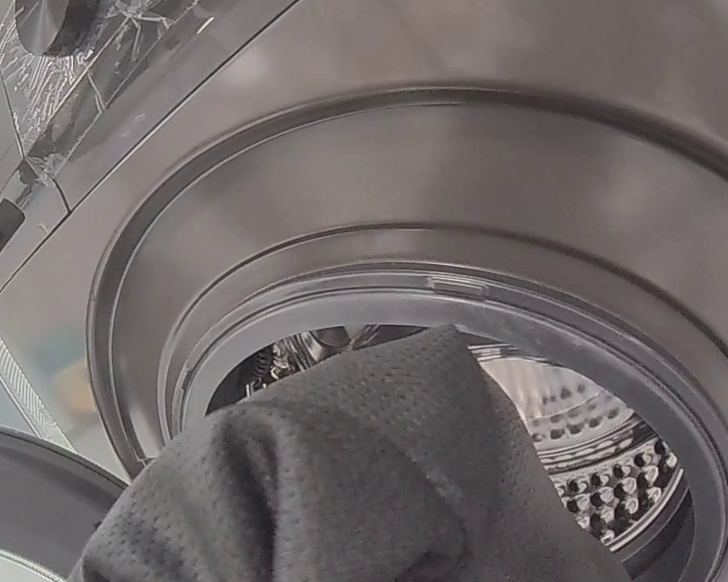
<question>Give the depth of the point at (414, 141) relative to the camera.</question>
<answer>0.160 meters</answer>
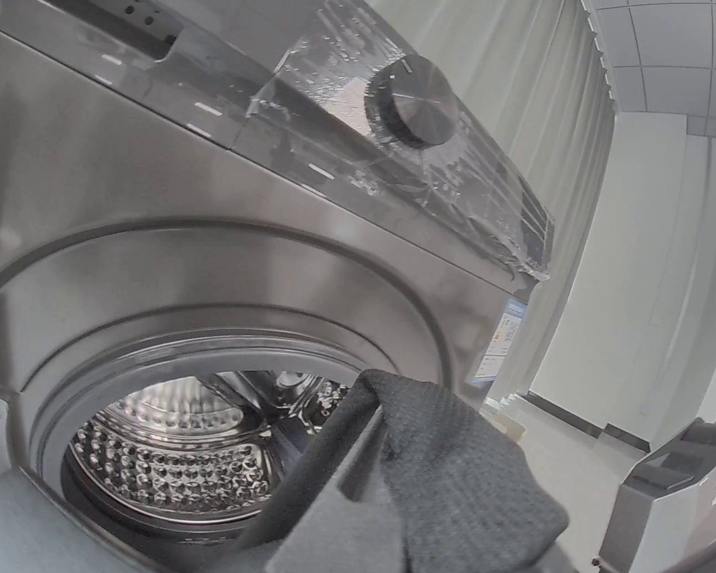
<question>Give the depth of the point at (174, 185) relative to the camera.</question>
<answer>0.127 meters</answer>
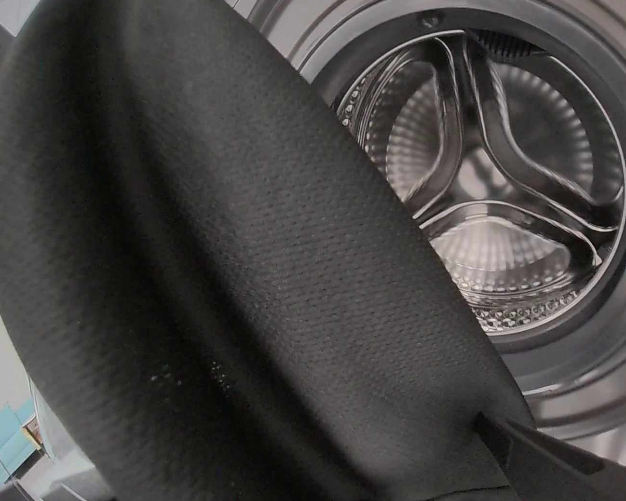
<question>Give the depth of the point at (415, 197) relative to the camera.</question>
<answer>0.456 meters</answer>
